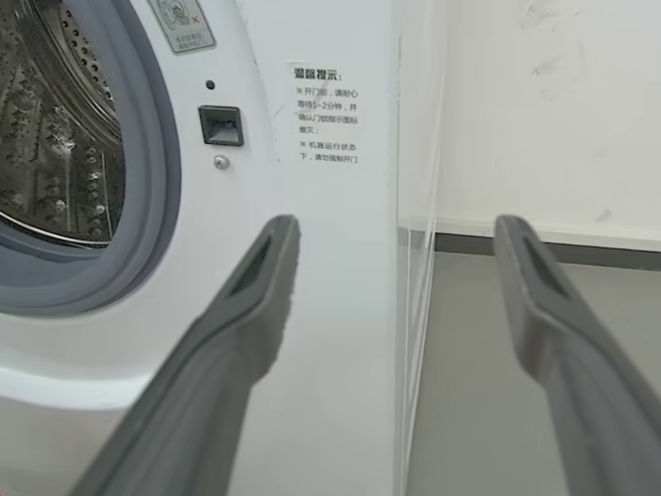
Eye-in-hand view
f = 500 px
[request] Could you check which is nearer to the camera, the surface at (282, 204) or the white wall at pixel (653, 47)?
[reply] the surface at (282, 204)
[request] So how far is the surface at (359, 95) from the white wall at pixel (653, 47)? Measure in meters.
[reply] about 0.676 m
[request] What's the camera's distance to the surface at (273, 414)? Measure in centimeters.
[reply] about 37.6 cm
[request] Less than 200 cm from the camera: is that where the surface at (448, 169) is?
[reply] yes
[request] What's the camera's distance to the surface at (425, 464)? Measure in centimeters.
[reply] about 61.9 cm
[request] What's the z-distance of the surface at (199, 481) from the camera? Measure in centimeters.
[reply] about 6.7 cm
